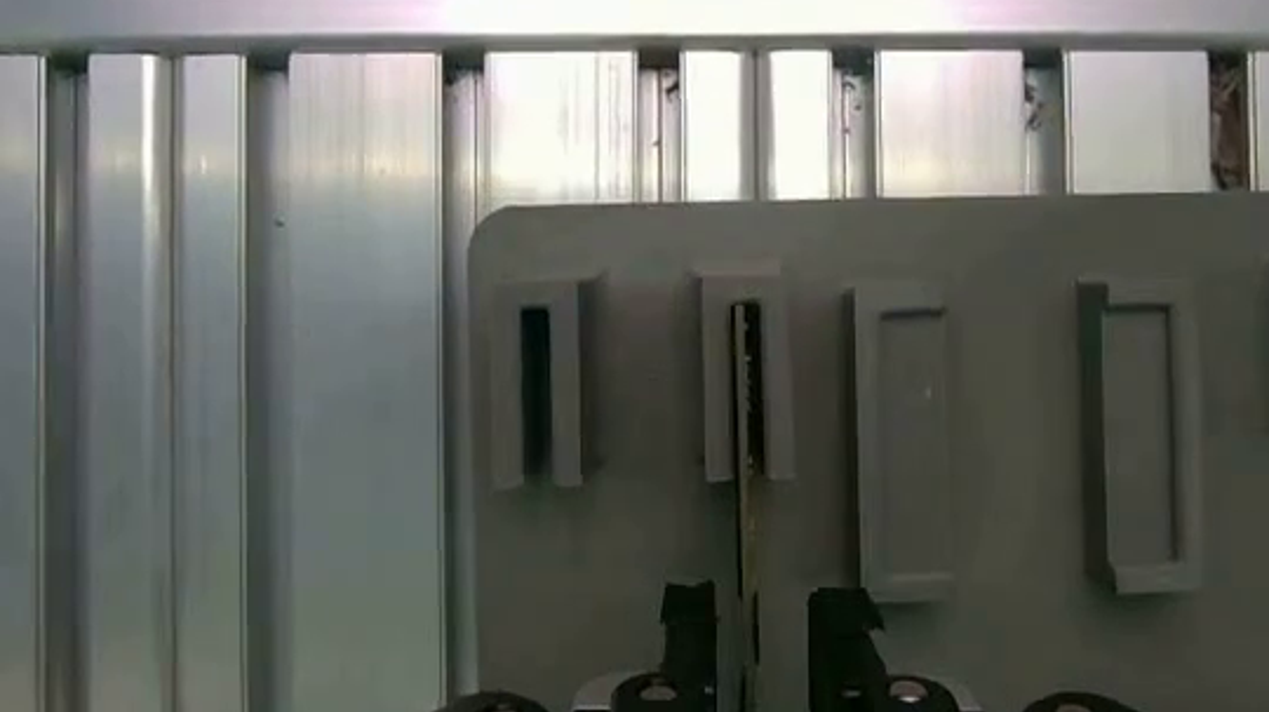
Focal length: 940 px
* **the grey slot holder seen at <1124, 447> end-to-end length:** 5.8 centimeters
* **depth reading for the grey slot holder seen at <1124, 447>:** 17.5 centimeters
